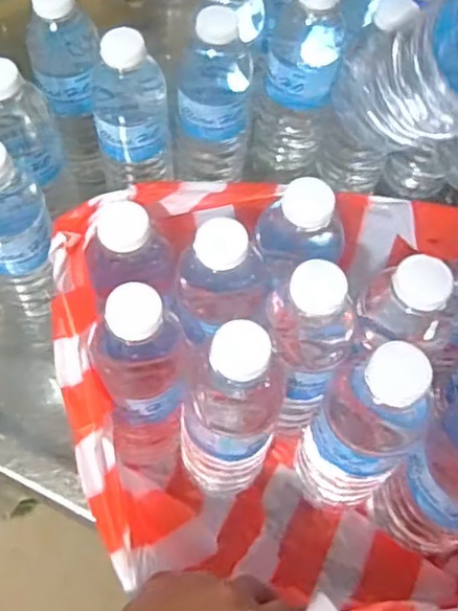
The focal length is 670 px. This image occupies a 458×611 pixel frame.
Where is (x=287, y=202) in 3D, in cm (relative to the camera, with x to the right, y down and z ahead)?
(3.5, -6.6, 41.3)

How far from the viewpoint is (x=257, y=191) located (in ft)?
1.411

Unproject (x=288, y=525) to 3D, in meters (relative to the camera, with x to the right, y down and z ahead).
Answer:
(0.041, 0.156, 0.526)

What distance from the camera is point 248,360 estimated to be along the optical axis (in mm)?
367

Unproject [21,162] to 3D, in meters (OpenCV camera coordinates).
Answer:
(-0.160, -0.112, 0.498)

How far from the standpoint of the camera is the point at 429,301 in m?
0.392

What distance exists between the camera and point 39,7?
476mm

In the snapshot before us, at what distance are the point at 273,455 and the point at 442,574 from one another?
0.448 feet

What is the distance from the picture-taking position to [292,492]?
536 millimetres

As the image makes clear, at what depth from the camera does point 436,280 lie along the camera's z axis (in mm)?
391

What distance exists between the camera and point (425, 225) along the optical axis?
0.413 m

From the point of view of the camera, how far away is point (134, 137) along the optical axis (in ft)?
1.682

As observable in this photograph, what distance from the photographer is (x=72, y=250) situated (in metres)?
0.419
